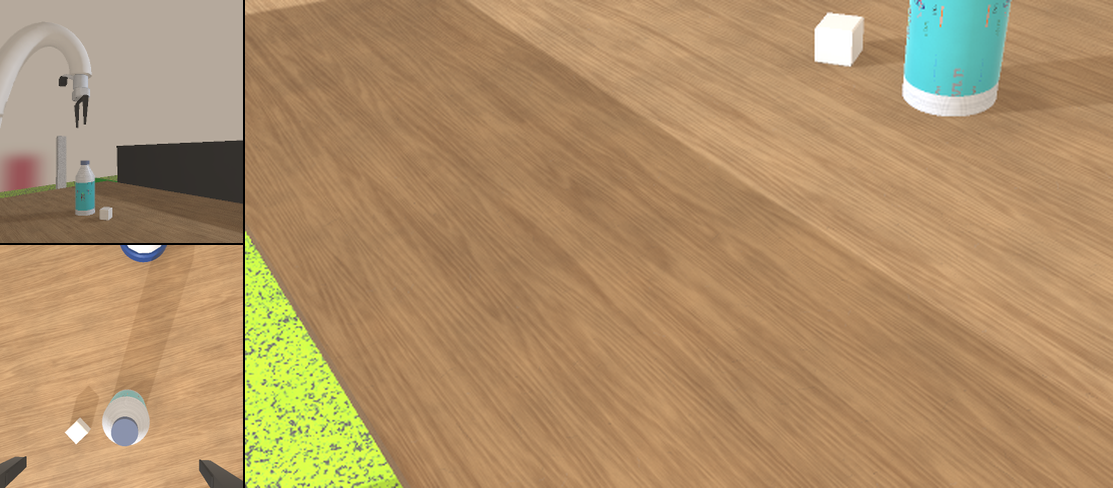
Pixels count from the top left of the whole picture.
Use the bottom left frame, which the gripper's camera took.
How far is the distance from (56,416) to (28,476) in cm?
12.0

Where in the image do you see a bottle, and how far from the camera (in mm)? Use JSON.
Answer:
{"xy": [125, 424], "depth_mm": 254}

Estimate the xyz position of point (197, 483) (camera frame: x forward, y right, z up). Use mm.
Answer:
(413, 138, -211)

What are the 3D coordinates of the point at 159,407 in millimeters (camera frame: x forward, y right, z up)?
(416, 70, -75)

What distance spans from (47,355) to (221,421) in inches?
13.30

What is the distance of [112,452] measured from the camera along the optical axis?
1.378ft

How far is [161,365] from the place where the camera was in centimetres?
41.6

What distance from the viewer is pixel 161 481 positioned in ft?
1.364

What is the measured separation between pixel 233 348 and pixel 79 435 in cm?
31.2

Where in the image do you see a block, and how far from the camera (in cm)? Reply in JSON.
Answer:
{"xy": [78, 430], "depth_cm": 39.4}

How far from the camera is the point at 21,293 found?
428mm

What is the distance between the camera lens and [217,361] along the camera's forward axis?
1.349 ft

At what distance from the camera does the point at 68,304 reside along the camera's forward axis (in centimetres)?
42.4

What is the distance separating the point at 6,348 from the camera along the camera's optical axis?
429 millimetres

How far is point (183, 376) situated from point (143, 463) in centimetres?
17.3

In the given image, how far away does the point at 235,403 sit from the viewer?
16.13 inches
